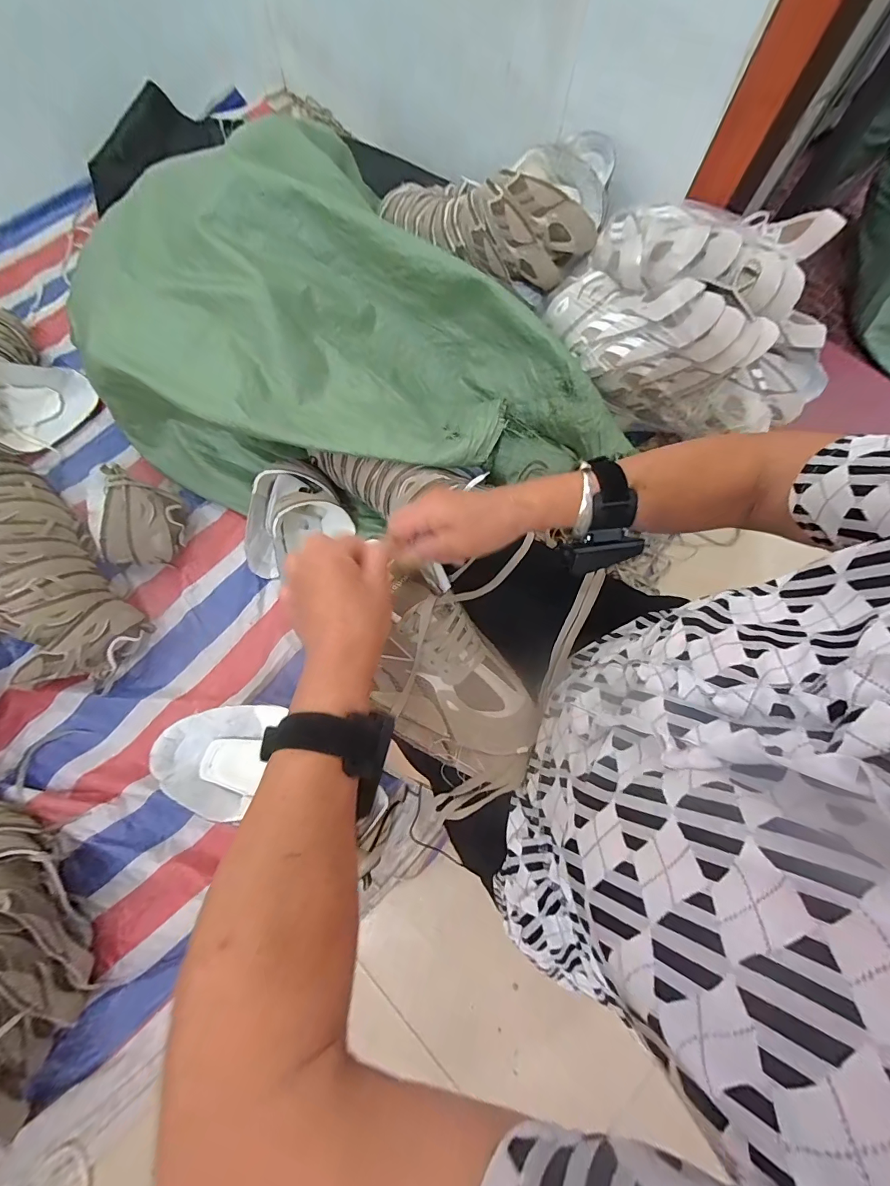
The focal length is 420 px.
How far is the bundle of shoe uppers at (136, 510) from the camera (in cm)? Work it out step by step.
Edges: (116, 464), (116, 566)
Actual size ≈ 19.6 cm
Size in pixels = 566 - 464 = 102 px
Distance from the camera = focal length * actual size / size in pixels = 420 * 19.6 / 102 = 80.7 cm
